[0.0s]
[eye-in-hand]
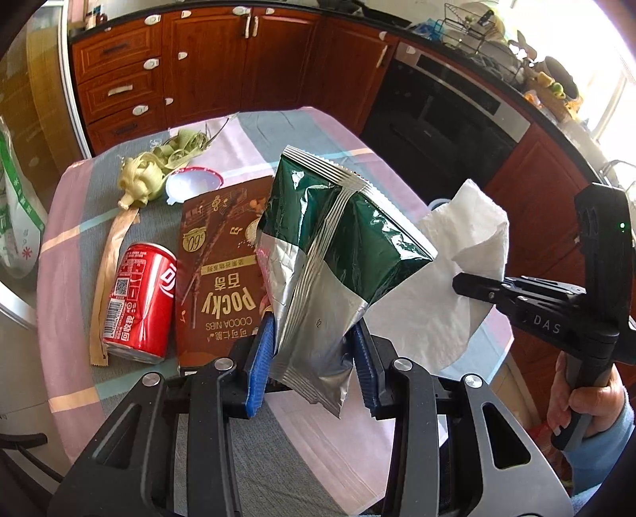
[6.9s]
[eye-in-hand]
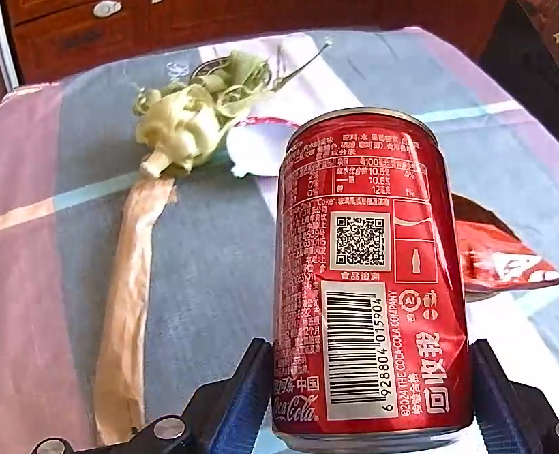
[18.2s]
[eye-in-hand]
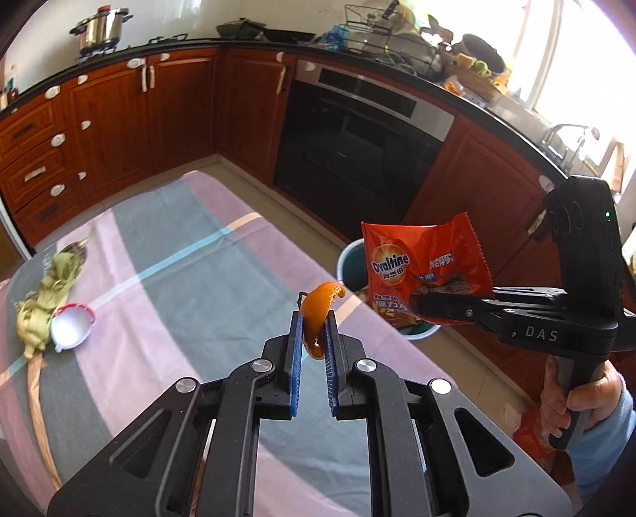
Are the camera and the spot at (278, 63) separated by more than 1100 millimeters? No
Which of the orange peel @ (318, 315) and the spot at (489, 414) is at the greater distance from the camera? The spot at (489, 414)
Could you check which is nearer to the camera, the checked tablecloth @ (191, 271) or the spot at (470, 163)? The checked tablecloth @ (191, 271)
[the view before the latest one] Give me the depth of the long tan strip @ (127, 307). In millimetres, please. 233 millimeters
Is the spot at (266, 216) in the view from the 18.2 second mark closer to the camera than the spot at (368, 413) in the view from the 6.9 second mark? No
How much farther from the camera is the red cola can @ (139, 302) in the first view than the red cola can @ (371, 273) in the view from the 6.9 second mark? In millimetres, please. 49 millimeters
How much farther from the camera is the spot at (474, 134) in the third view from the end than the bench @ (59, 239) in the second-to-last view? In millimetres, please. 331 millimeters
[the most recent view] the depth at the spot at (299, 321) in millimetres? 113 millimeters
